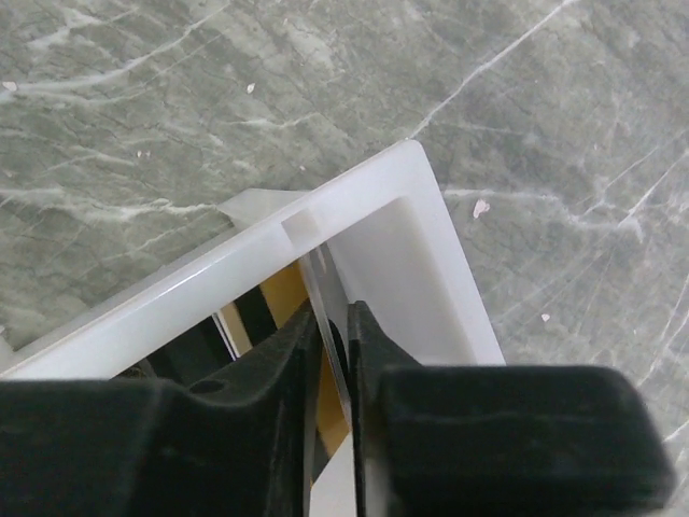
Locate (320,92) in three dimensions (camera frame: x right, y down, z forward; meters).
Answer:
(-0.013, -0.064, 0.165)

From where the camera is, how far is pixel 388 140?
0.585ft

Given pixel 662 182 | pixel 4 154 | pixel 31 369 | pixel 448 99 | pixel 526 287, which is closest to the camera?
pixel 31 369

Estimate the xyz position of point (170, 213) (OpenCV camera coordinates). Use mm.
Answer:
(-67, -15, 154)

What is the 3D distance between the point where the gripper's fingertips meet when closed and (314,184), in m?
0.052

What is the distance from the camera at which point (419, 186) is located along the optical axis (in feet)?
0.334

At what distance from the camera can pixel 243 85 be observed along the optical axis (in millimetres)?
155

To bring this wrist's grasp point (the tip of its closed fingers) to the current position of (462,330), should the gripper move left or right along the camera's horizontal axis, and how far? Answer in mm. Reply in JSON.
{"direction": "right", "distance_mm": 33}

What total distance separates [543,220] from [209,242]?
16.2cm

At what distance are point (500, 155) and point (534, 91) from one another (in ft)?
0.115

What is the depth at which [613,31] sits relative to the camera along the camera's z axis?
0.209 metres

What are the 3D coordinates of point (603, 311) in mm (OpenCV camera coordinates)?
(146, 33, 245)

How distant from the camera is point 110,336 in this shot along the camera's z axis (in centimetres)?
8.0

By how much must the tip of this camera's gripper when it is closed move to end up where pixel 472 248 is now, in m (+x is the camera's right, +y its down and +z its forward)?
(0.061, -0.020, 0.054)

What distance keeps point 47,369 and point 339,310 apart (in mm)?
80

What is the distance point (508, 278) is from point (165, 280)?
6.92 inches

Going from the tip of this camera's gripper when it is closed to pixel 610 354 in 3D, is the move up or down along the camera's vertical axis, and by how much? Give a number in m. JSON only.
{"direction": "down", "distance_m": 0.043}

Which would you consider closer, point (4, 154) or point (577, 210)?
point (4, 154)

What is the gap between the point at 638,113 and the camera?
0.740 ft

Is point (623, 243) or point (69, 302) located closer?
point (69, 302)

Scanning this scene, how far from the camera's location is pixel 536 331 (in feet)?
0.752

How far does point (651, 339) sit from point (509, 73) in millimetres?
194

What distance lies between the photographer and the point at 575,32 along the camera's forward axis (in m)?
0.202

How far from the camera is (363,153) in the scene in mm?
176

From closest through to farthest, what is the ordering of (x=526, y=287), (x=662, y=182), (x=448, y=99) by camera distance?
1. (x=448, y=99)
2. (x=526, y=287)
3. (x=662, y=182)

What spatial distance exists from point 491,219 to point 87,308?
175 millimetres

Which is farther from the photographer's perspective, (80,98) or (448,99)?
(448,99)
